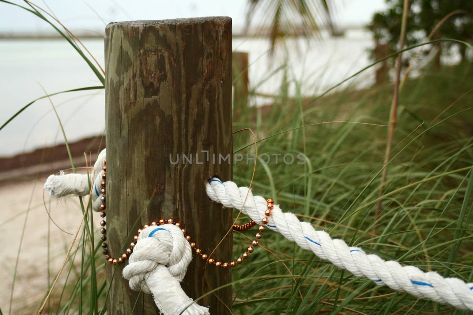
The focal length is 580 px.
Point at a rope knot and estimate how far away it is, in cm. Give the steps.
Location: (157, 254)
Edge pixels: (126, 278), (183, 235)
Apparent size = sqrt((183 - 126)^2 + (278 - 235)^2) = 71 px
Actual size ≈ 8.3 cm
Distance from the camera = focal length * actual size / apparent size = 580 * 8.3 / 71 = 67.8 cm
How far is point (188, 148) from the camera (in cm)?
67.9
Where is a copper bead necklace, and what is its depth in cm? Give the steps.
Location: (183, 231)
Edge pixels: (101, 225), (257, 241)
Apparent size = sqrt((257 - 101)^2 + (241 - 225)^2) = 157 px
Actual size ≈ 19.4 cm
Distance from the camera = focal length * actual size / apparent size = 580 * 19.4 / 157 = 71.7 cm
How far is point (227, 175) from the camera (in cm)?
72.1
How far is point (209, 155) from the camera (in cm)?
69.0
